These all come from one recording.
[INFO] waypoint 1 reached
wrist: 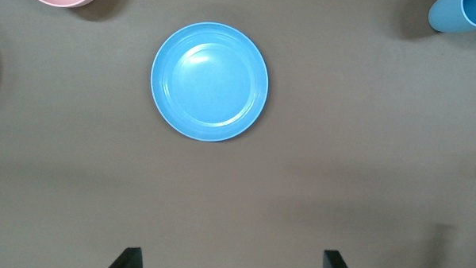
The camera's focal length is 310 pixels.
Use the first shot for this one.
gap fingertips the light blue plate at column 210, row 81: 417 mm
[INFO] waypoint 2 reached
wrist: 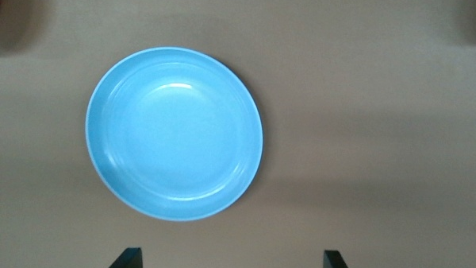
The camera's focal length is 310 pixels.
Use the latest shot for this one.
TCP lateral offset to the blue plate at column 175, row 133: Left by 81 mm
